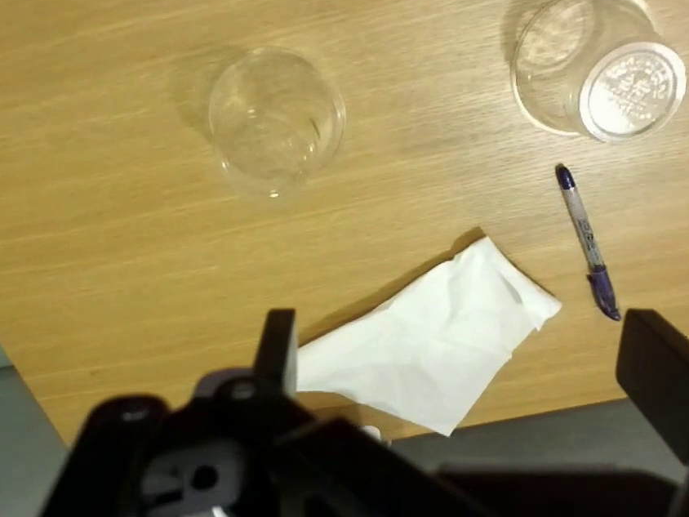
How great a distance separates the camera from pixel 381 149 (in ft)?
1.368

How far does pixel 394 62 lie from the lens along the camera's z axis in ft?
1.268

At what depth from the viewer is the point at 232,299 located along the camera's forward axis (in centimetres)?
47.8

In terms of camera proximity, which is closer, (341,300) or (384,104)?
(384,104)

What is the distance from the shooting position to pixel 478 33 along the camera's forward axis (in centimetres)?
37.8

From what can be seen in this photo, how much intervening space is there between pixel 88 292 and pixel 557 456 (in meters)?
0.443

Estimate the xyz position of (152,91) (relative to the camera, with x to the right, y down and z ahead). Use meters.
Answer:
(-0.127, -0.110, 0.395)

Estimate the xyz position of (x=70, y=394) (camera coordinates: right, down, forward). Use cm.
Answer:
(-24.3, 12.1, 52.9)

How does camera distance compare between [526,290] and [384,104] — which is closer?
[384,104]

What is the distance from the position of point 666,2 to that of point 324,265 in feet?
0.928

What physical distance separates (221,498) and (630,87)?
337 millimetres

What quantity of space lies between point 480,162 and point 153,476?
0.361 m

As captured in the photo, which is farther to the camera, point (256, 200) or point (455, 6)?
point (256, 200)

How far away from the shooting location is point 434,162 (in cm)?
42.2

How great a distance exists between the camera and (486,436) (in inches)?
23.41

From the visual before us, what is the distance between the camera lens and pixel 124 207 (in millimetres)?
438

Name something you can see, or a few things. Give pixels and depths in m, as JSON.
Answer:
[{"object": "cloth", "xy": [433, 336], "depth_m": 0.485}]

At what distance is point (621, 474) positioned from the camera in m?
0.096
